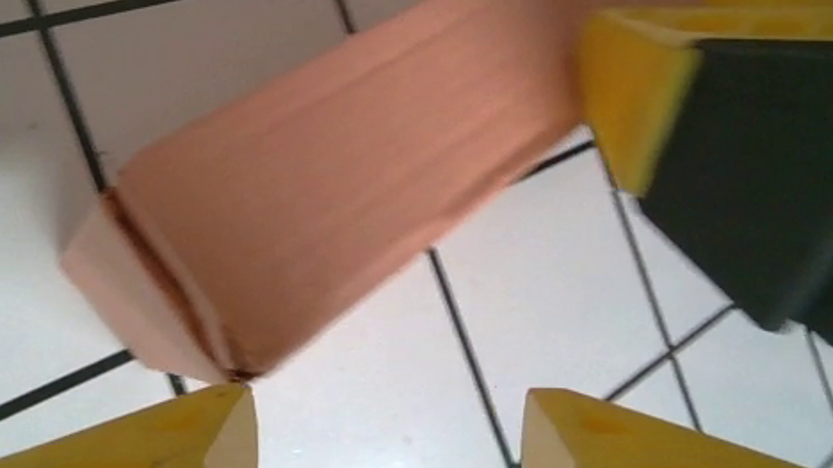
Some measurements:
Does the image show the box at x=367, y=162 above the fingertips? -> Yes.
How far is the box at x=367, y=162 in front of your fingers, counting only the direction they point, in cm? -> 5.0 cm.
